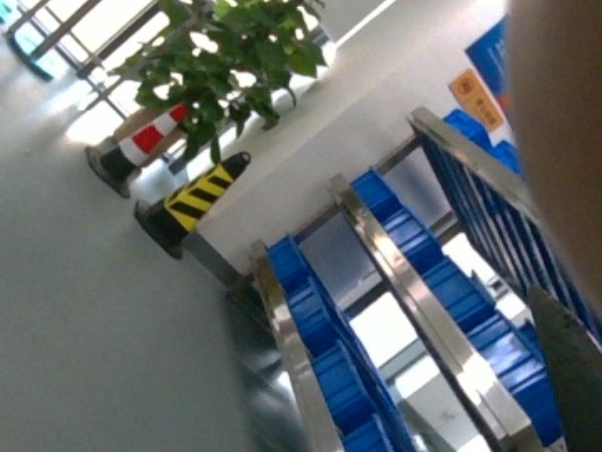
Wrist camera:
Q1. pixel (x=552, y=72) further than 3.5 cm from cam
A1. Yes

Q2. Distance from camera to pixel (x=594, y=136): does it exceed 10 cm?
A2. No

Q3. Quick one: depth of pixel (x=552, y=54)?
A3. Approx. 7.0 cm

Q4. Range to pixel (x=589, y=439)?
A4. Approx. 8.2 cm

